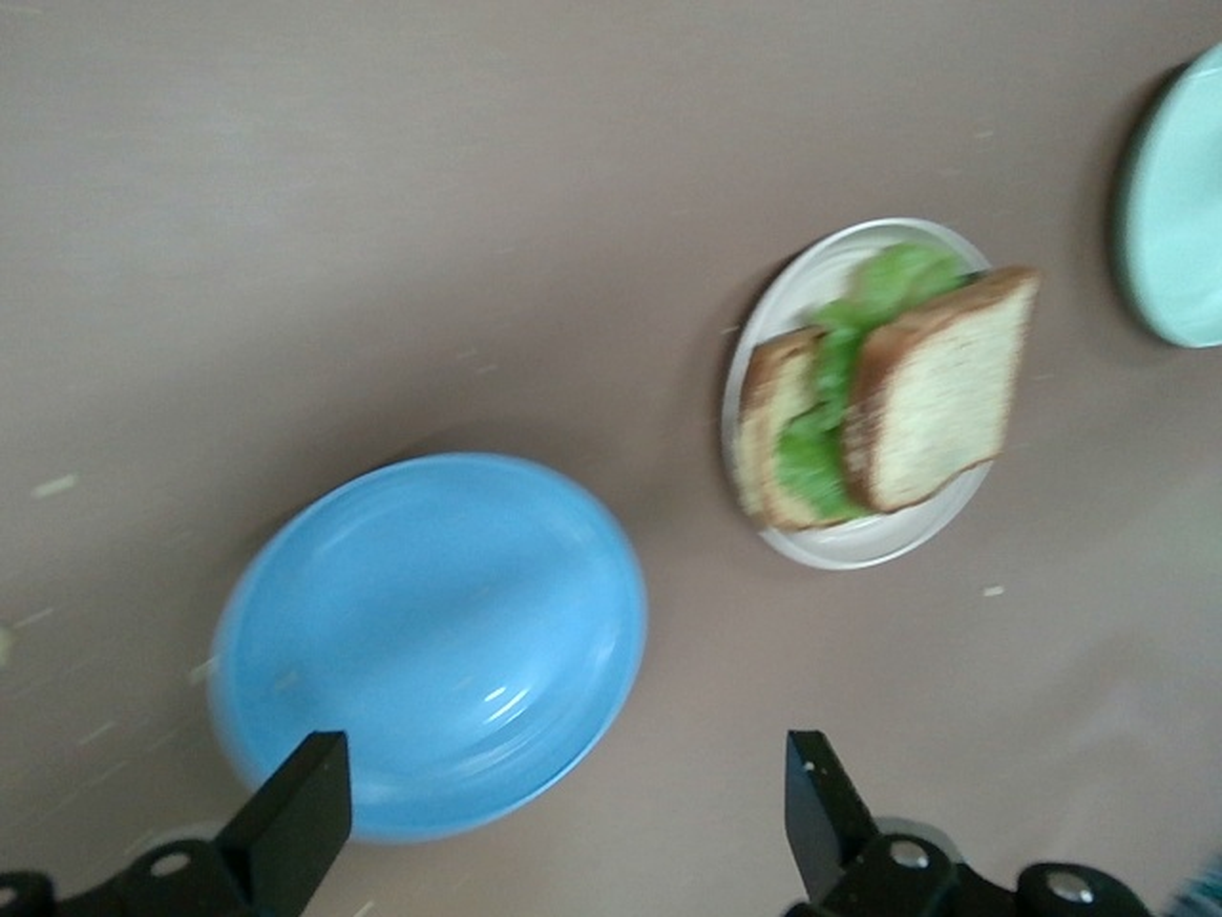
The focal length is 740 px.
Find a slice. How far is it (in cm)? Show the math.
Location: (930, 400)
Endpoints: (907, 506), (955, 291)
Span in the image = √((955 − 907)² + (506 − 291)²) = 220 px
Real span ≈ 11.6 cm
Depth = focal length × real span / span in the image = 740 × 11.6 / 220 = 39.0 cm
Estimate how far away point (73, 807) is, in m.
0.331
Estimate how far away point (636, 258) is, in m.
0.371
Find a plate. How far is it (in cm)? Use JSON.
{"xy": [447, 612], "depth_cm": 37.0}
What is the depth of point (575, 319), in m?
0.367
